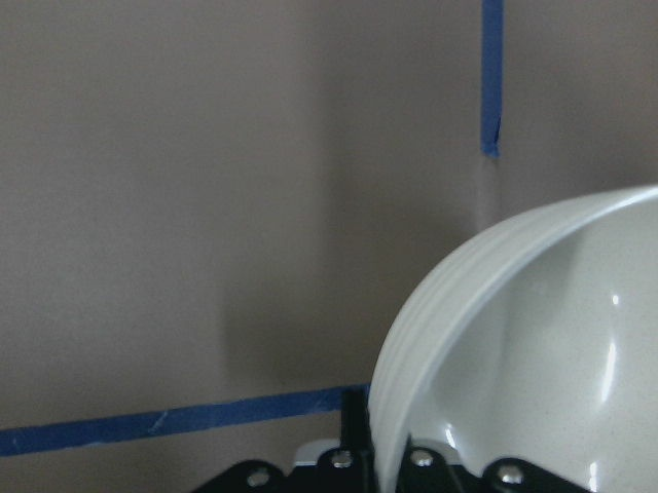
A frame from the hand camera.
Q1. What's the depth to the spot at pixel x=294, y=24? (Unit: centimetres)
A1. Around 17.7 cm.

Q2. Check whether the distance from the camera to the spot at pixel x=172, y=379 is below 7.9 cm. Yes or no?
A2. no

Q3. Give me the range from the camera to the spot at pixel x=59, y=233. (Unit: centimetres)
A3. Somewhere near 16.5 cm.

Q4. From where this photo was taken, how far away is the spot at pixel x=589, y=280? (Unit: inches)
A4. The camera is 7.0 in from the spot at pixel x=589, y=280.

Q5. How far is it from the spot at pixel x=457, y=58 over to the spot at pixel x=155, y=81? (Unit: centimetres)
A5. Roughly 11.8 cm in a straight line.

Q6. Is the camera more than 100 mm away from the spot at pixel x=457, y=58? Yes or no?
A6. yes

